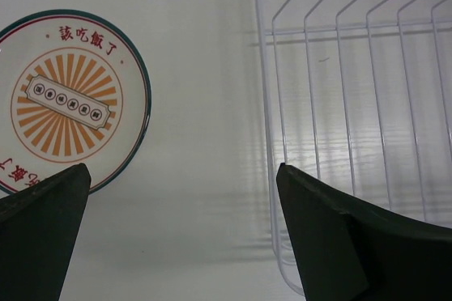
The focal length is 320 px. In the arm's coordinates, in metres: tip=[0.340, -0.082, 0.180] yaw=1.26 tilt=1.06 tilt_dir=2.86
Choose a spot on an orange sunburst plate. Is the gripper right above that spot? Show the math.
Orange sunburst plate: pixel (56, 99)
Going straight down, the gripper lands at: (198, 184)
Error right in the image ≈ -0.151 m
Error up in the image ≈ 0.089 m
Image right, in the arm's axes = (cos(yaw), sin(yaw)) = (cos(1.26), sin(1.26)) = (0.306, 0.952)
Image up, in the arm's axes = (-sin(yaw), cos(yaw)) = (-0.952, 0.306)
Move = error right × image right + error up × image up = -0.151 × (0.306, 0.952) + 0.089 × (-0.952, 0.306) = (-0.131, -0.117) m
Goal = tip + move = (0.340, -0.082) + (-0.131, -0.117) = (0.209, -0.199) m
Length of the move = √((-0.131)² + (-0.117)²) = 0.176 m
Lined up (within 0.02 m)? 0.176 ≥ 0.02, so no
